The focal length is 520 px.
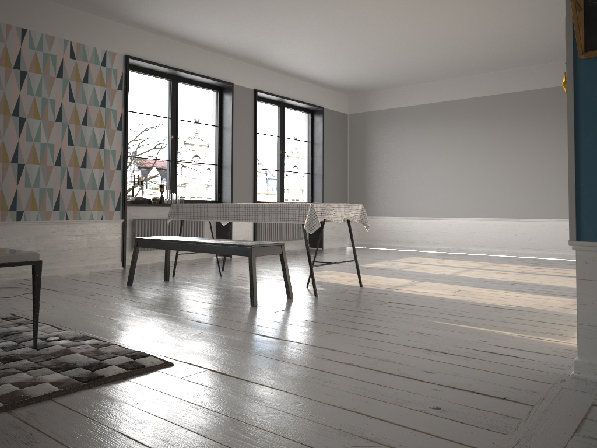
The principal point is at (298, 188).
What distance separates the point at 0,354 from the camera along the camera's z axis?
2.50m

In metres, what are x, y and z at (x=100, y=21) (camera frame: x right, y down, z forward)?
(-2.35, -1.98, 6.13)

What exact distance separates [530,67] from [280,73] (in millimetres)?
3989

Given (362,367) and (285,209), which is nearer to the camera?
(362,367)

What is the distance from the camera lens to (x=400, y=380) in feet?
7.27

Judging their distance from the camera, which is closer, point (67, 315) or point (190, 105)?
point (67, 315)

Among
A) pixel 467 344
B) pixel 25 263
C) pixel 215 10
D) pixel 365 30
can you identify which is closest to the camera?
pixel 25 263

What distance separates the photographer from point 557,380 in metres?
2.23

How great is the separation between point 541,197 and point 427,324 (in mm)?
5583

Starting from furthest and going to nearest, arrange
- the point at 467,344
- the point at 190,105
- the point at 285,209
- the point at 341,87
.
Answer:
the point at 190,105 → the point at 341,87 → the point at 285,209 → the point at 467,344

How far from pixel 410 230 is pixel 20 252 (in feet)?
24.9

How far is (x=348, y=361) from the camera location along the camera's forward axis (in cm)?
248

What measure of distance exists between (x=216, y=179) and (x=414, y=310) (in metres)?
4.66

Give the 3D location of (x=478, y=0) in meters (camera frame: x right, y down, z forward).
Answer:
(1.96, -2.04, 5.60)

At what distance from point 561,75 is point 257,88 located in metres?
4.68

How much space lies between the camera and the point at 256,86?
26.9 feet

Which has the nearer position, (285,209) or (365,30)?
(285,209)

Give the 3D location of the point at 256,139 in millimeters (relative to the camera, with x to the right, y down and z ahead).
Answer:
(-666, -781, 8123)

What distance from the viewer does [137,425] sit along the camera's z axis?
174 cm

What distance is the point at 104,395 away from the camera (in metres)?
2.02

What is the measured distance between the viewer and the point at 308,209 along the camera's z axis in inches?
171

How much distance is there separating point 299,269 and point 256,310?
254 centimetres

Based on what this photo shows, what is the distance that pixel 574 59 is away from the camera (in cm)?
232
